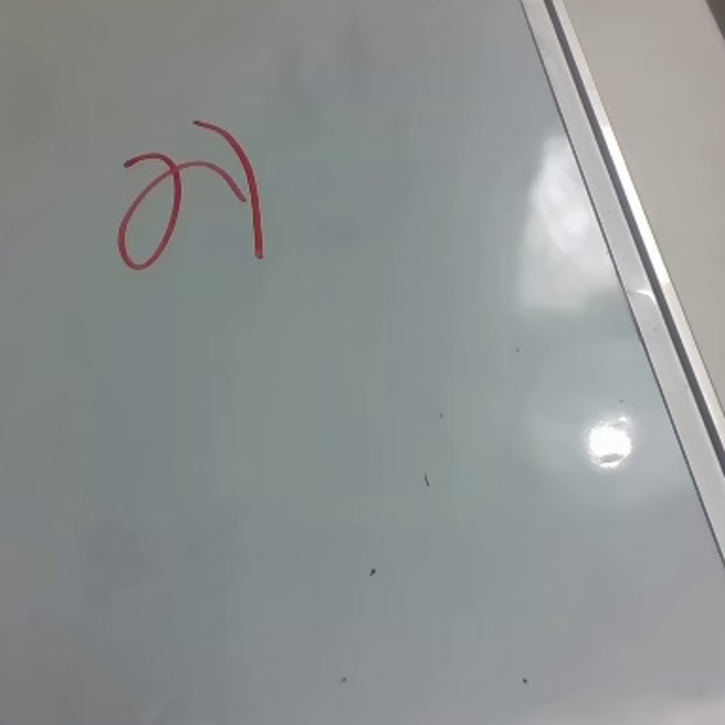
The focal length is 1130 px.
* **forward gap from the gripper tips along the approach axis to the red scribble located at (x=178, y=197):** 349 mm
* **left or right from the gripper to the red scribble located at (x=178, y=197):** left
